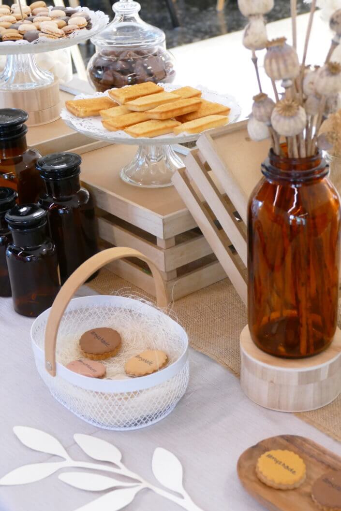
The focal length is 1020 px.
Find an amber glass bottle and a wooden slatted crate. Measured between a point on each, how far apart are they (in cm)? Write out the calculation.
Amber glass bottle: pixel (67, 210), depth: about 165.7 cm
Wooden slatted crate: pixel (148, 226), depth: about 164.1 cm
Offset in the image plane: about 13.4 cm
Depth offset = 165.7 - 164.1 = 1.6 cm
Distance = sqrt(offset in the image plane^2 + depth offset^2) = sqrt(13.4^2 + 1.6^2) = 13.5 cm
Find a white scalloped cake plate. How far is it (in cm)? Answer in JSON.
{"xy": [125, 138], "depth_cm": 164.6}
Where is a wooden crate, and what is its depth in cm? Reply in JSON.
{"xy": [223, 193], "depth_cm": 160.3}
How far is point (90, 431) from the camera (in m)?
1.391
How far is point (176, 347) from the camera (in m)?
1.447
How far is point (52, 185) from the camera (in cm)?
165.0
